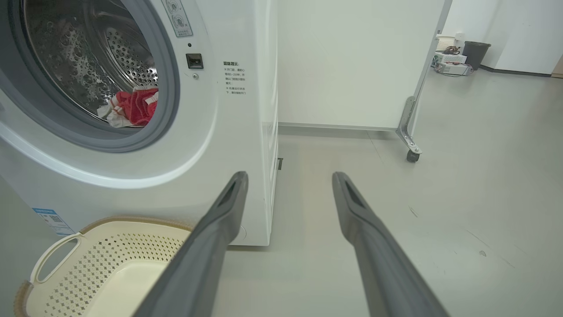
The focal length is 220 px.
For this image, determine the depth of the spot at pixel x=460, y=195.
Its depth is about 29 in.
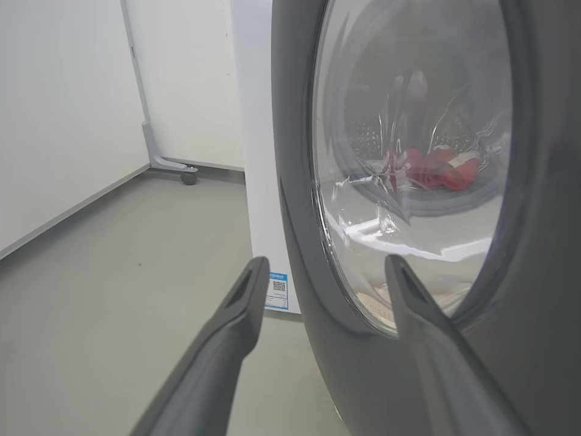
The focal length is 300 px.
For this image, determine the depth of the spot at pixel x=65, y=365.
Its depth is about 22 in.
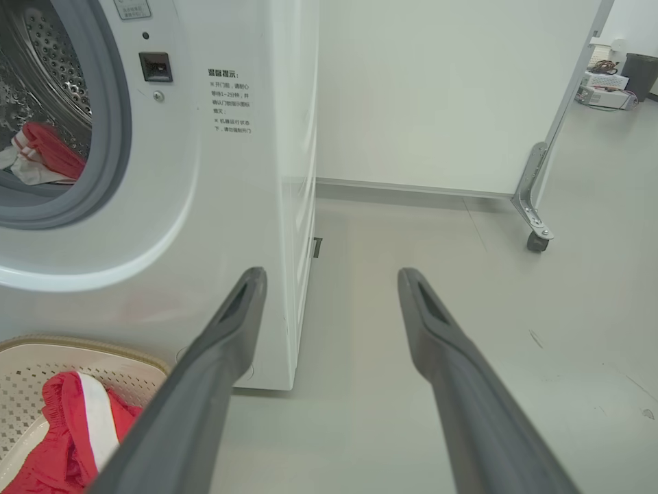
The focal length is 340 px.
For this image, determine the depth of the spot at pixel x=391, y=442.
Its depth is about 19 in.
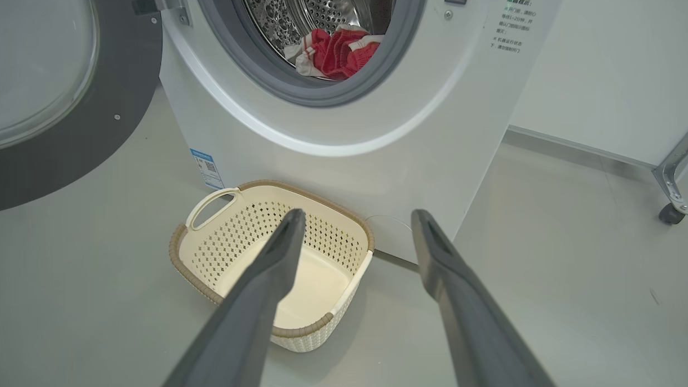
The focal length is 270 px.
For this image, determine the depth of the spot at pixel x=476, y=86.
Its depth is about 11 in.
